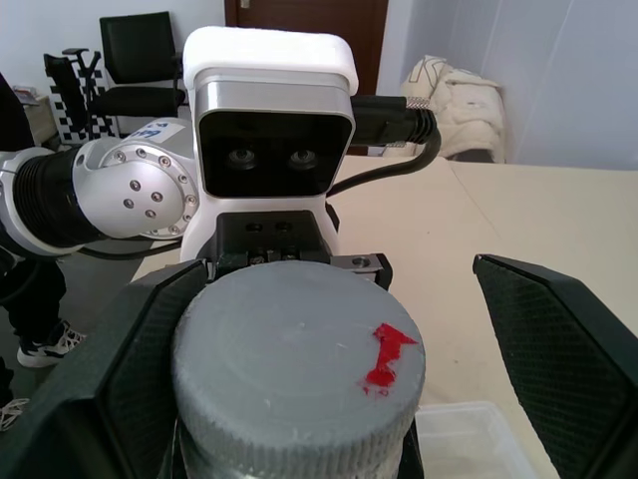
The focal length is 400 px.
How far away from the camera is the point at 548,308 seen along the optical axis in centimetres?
7.2

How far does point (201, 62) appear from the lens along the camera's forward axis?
0.323ft

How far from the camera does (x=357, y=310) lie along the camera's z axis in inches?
3.08

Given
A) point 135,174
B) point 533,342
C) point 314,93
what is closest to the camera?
point 533,342

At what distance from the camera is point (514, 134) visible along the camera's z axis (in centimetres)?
105.2

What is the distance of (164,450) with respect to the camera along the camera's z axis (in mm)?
70

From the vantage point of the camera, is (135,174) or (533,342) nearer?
(533,342)

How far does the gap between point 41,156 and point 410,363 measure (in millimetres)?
242

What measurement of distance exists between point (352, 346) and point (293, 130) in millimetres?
61

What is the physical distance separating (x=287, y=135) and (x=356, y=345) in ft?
0.20

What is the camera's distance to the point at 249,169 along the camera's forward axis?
4.66 inches

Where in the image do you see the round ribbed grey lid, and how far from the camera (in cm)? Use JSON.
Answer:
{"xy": [299, 369], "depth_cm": 6.6}

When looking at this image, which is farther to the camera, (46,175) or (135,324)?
(46,175)

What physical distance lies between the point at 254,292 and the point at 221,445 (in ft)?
0.10

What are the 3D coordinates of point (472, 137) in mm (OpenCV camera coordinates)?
(410, -257, 1009)

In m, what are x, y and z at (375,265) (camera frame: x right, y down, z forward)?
(0.021, 0.010, 0.134)

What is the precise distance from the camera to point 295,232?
0.426 feet

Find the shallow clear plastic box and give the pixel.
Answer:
(469, 434)

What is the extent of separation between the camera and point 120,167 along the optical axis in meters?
0.20
